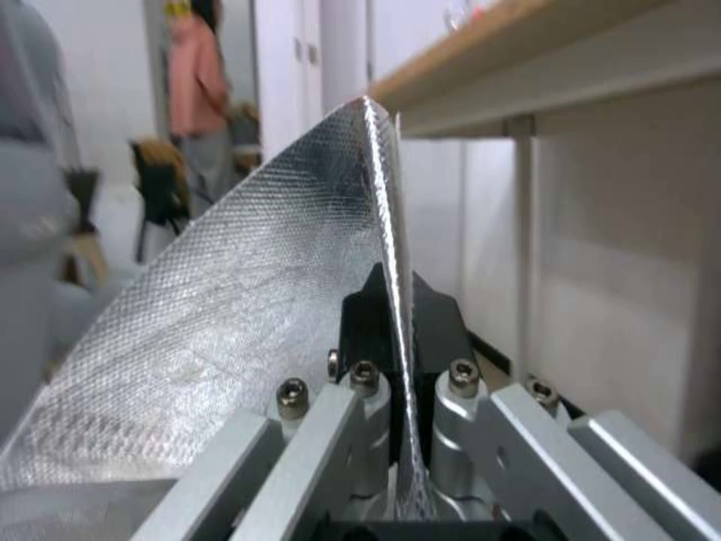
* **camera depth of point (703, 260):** 757mm
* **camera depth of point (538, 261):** 1191mm
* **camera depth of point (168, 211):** 2397mm
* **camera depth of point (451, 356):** 101mm
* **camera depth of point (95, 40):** 2877mm
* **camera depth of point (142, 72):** 3090mm
